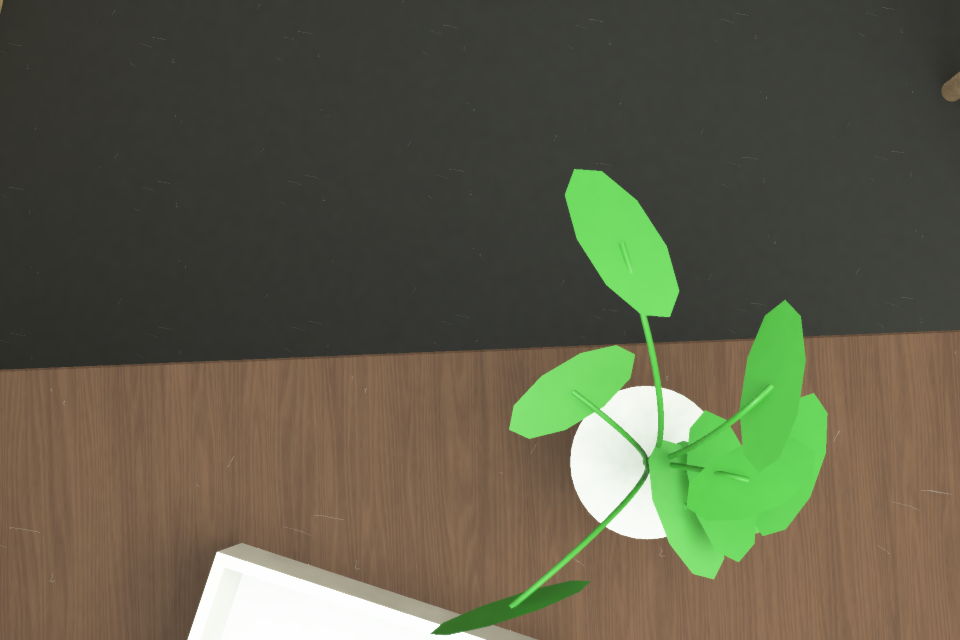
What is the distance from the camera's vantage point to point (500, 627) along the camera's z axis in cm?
129.0

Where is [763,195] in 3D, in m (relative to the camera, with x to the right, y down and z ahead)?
(0.381, -0.167, 2.049)

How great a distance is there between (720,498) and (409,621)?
11.84 inches

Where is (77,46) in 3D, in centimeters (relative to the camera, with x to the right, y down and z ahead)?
(-54.7, -37.2, 207.1)

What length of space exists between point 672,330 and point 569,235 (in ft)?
0.61

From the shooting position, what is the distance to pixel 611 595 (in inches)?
50.91

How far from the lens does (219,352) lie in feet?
6.67

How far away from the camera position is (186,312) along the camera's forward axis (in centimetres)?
203.8

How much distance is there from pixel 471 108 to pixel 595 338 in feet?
1.16

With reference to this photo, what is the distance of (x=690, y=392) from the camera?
51.49 inches

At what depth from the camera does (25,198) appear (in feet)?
6.74

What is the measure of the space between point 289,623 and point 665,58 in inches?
42.17

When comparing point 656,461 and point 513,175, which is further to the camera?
point 513,175

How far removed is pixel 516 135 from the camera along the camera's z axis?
2.06m

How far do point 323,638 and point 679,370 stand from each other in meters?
0.38

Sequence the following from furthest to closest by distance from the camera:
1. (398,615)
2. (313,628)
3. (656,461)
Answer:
(313,628), (398,615), (656,461)

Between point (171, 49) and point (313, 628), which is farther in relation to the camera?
point (171, 49)

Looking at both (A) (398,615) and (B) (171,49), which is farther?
(B) (171,49)

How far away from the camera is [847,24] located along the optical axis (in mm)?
2069

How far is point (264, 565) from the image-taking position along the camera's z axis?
3.903 feet

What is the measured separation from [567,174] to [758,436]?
3.779ft

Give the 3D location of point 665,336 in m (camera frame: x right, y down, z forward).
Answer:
(0.247, 0.022, 2.032)

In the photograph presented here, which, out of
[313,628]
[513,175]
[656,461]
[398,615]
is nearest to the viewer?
[656,461]
